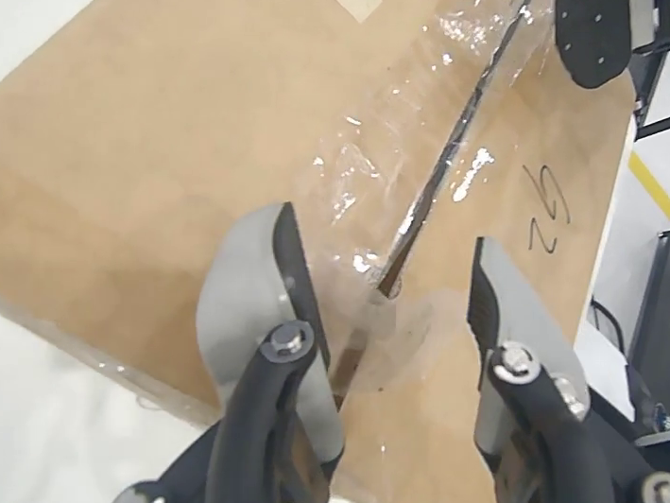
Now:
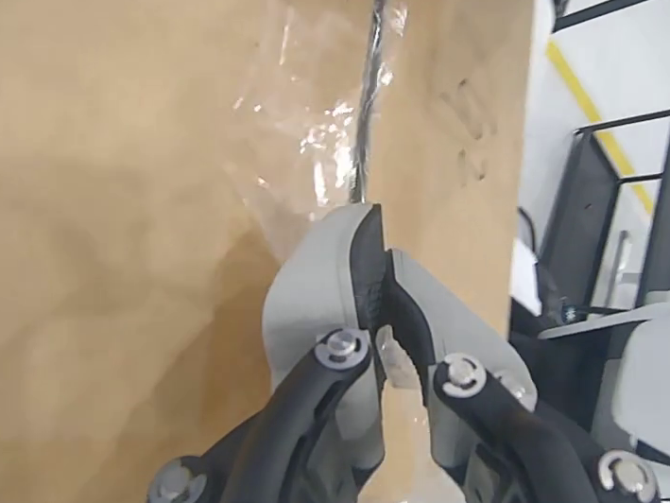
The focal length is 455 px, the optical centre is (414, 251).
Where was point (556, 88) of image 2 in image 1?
[637, 194]
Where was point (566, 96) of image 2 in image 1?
[648, 202]
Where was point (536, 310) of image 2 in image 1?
[629, 415]
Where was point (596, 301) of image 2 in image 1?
out of view
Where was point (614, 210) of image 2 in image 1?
out of view
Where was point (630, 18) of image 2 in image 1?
out of view
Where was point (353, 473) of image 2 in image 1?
on the gripper
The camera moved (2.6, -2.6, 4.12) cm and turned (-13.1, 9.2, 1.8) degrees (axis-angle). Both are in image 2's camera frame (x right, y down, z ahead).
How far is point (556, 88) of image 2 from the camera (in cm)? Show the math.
In image 1: (637, 194)
Lens distortion: small
With the camera's turn undone = (637, 194) rotated by (13.1, -9.2, -1.8) degrees = (558, 84)
Disparity in y = 84 - 88 = -4 px, too small to triangulate
Depth by eye: about 176.3 cm
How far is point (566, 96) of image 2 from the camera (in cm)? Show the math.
In image 1: (648, 202)
Lens distortion: small
With the camera's turn undone = (648, 202) rotated by (13.1, -9.2, -1.8) degrees = (568, 93)
Disparity in y = 93 - 96 = -3 px, too small to triangulate
Depth by eye: about 181.7 cm
